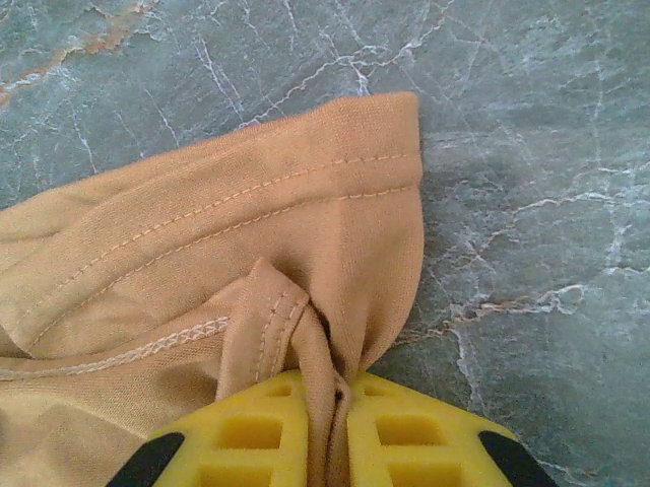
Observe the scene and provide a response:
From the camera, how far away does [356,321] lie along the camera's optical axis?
0.090 meters

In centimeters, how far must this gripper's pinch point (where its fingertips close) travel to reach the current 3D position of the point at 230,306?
3.1

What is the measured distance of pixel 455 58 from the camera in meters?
0.085

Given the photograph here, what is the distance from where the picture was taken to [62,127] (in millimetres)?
115

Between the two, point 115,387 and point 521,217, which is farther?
point 115,387

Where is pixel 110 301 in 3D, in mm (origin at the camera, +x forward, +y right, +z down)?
(108, -60, 17)

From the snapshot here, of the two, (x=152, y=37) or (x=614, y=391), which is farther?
(x=152, y=37)

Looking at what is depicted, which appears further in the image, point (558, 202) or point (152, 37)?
point (152, 37)

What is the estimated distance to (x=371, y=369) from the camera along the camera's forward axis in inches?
3.73

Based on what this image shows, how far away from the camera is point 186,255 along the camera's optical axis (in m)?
0.102

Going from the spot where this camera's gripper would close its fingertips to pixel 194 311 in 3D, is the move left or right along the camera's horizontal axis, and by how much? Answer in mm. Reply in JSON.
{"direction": "left", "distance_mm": 35}

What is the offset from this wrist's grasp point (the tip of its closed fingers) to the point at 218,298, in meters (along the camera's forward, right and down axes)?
(0.007, -0.028, -0.020)

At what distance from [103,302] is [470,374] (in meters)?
0.097

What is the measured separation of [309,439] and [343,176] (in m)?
0.054

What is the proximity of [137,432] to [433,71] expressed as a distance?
11.7cm

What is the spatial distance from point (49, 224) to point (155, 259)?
0.040 meters

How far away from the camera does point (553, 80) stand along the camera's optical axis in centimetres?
8.0

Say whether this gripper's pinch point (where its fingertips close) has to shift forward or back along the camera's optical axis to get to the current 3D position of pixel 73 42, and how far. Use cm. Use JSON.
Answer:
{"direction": "forward", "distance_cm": 1.9}

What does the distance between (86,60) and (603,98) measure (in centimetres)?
12.9

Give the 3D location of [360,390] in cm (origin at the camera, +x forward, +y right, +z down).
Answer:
(7.9, 0.6, 3.0)

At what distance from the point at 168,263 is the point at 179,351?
0.023 metres

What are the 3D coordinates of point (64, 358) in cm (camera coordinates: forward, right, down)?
(11.4, -7.7, 3.4)

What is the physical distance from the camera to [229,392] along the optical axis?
92 millimetres

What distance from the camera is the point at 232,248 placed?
100 mm

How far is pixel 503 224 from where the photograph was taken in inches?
3.31
